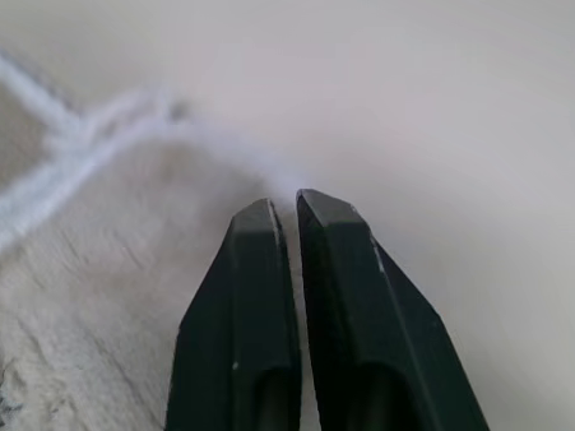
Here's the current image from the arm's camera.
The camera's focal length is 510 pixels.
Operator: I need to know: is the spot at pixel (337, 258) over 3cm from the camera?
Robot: Yes
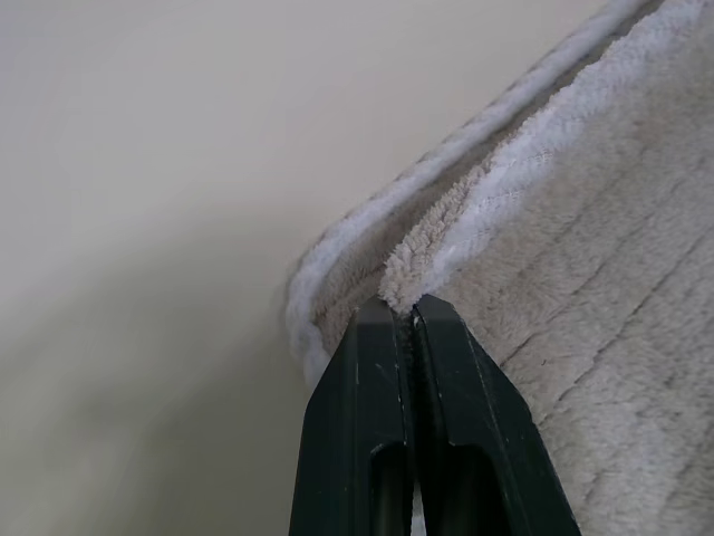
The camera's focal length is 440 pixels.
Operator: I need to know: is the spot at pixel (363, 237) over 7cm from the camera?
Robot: Yes
